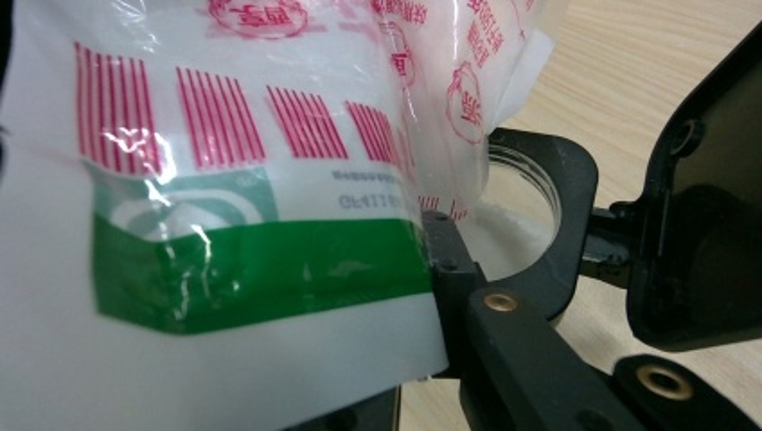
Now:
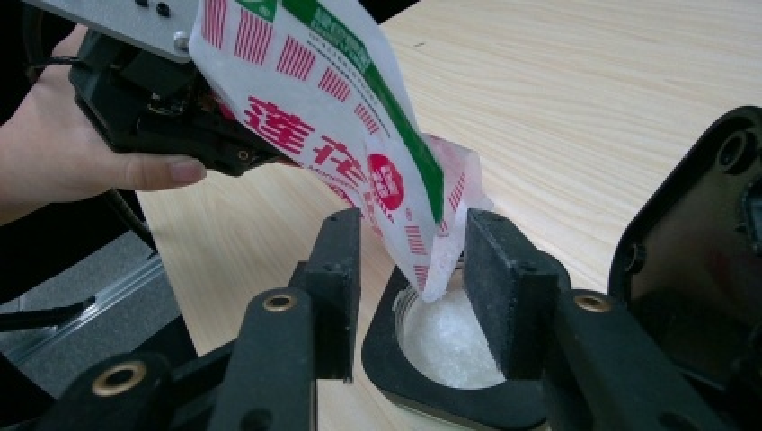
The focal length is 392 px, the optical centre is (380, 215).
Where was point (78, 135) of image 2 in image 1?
out of view
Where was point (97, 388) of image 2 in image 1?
on the gripper
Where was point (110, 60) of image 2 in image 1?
out of view
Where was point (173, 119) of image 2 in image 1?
out of view
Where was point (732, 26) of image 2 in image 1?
out of view
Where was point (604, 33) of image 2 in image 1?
out of view
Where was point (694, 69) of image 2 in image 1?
out of view
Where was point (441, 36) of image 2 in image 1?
out of view
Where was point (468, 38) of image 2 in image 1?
out of view
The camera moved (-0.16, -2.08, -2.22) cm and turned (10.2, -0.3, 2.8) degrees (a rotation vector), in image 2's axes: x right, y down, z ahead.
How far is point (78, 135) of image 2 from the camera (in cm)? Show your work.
In image 1: out of view, so can't triangulate
Depth: about 19.2 cm
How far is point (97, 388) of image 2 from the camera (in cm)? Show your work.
In image 1: it moves with the camera, so can't triangulate
Depth: about 5.2 cm
